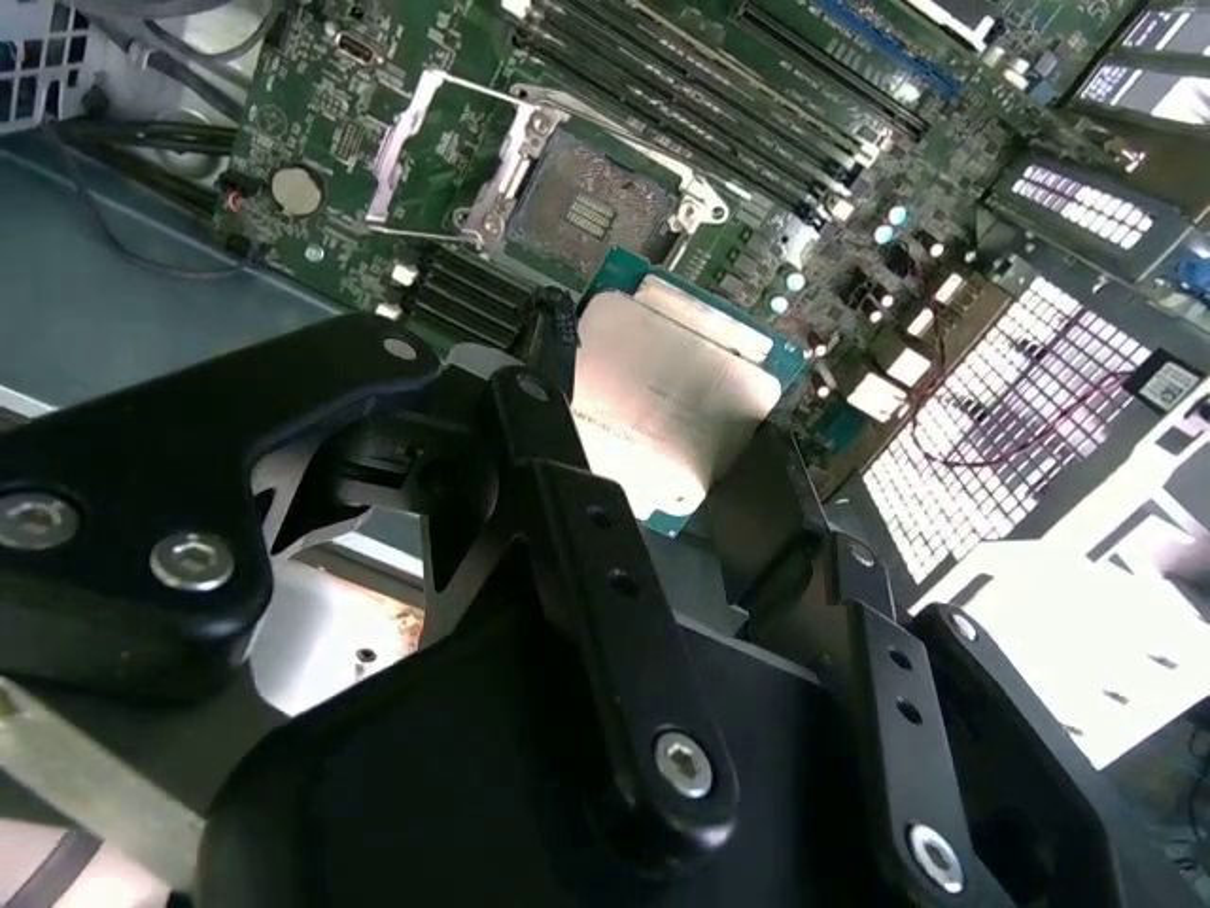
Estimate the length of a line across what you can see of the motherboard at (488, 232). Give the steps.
Physical size ≈ 33.3 cm
Opposite edges: (220, 232), (978, 232)
Size in the image = 978 − 220 = 758 px
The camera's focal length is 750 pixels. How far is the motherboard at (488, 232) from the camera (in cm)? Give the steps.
Distance = focal length × physical size / size in the image = 750 × 33.3 / 758 = 32.9 cm
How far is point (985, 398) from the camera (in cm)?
29.4
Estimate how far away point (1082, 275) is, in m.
0.274
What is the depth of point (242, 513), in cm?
7.1
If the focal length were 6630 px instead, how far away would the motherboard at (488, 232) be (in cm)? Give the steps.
Distance = focal length × physical size / size in the image = 6630 × 33.3 / 758 = 291.3 cm
